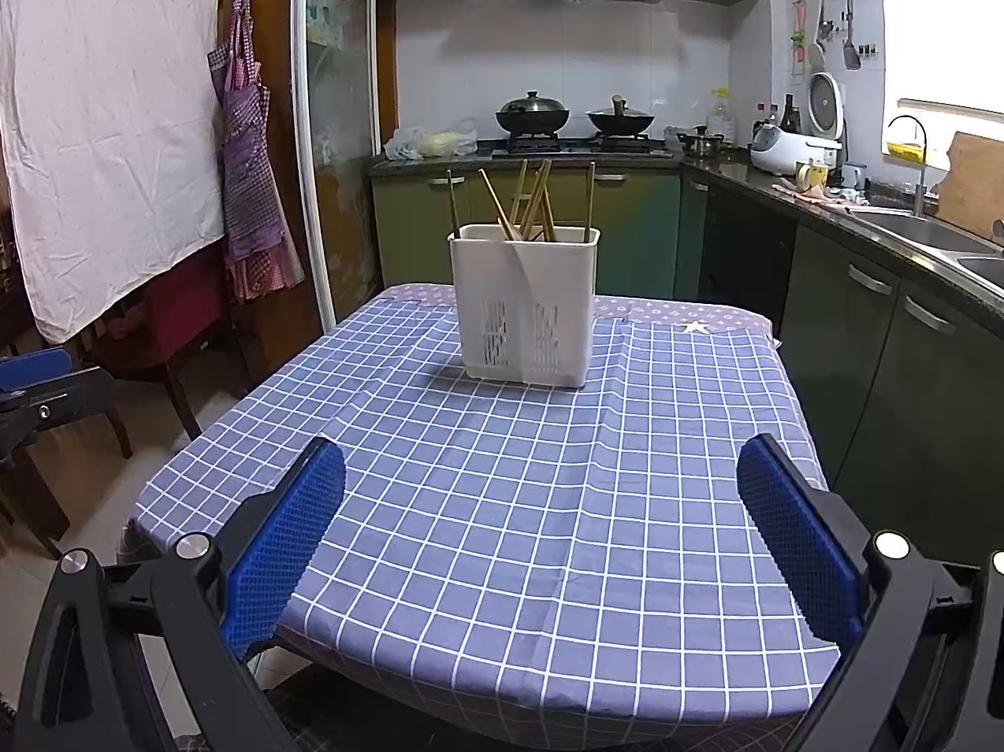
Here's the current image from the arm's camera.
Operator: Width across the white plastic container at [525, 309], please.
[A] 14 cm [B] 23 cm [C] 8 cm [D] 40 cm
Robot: [A]
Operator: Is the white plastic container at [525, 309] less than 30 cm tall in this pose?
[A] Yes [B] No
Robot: [A]
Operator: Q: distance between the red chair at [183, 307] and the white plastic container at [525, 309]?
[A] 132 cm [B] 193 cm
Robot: [A]
